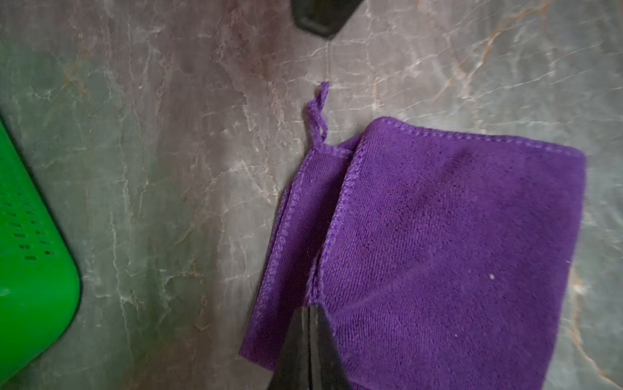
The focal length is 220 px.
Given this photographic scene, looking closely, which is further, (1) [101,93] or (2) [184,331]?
(1) [101,93]

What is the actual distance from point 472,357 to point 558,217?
0.083 m

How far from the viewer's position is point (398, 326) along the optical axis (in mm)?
116

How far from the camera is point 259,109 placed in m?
0.162

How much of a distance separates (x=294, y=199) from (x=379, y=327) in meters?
0.085

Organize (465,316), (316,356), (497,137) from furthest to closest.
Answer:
1. (497,137)
2. (465,316)
3. (316,356)

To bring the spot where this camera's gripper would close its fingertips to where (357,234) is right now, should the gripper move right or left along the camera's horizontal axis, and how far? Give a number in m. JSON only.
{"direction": "right", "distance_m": 0.028}

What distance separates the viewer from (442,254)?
0.386 ft

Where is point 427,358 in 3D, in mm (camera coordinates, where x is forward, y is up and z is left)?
(112, -80, -61)

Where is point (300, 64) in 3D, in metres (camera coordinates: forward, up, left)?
(0.164, 0.091, 0.006)

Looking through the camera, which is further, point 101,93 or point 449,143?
point 101,93

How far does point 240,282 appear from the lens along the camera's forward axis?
0.478ft

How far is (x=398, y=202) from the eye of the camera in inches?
5.11

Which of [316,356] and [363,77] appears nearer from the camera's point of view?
[316,356]

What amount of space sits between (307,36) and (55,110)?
0.212 metres

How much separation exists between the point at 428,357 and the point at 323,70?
17.9 centimetres

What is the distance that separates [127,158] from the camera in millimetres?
166

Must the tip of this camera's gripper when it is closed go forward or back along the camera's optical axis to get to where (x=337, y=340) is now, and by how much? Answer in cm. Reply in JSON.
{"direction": "forward", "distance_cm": 2.4}

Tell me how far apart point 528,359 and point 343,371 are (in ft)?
0.388

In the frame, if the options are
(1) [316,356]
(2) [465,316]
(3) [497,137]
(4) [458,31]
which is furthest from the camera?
(4) [458,31]

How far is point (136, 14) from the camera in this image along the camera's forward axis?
184 millimetres

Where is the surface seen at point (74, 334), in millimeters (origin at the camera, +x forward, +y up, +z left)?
(150, -91, 162)

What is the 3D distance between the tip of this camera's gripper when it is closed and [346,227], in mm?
52

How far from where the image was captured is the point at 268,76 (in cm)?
16.5

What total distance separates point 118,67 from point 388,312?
26.1cm

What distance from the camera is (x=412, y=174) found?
5.30 inches

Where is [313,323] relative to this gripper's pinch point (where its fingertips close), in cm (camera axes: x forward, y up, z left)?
(-1.5, 0.6, -0.1)
